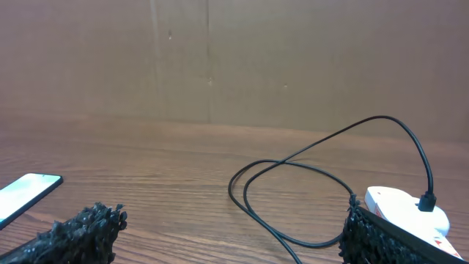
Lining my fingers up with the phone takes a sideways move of 13.1 inches to the left.
